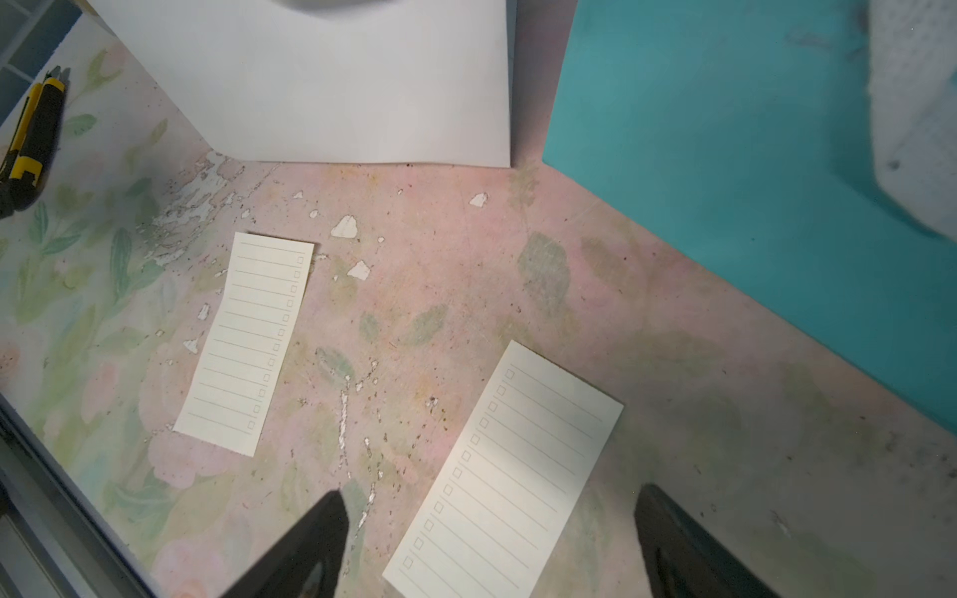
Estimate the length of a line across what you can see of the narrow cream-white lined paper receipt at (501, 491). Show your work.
Physical size ≈ 7.0 cm
Edges: (446, 461), (563, 526)
Size in the image = √((563 − 446)² + (526 − 461)²) = 134 px
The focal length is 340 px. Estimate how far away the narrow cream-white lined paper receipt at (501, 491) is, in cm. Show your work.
Depth = focal length × physical size / size in the image = 340 × 7.0 / 134 = 17.8 cm
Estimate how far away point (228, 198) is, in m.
0.285
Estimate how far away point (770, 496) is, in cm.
15.9
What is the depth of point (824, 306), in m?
0.156
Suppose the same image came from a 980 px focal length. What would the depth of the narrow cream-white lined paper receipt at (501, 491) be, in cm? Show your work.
Depth = focal length × physical size / size in the image = 980 × 7.0 / 134 = 51.2 cm
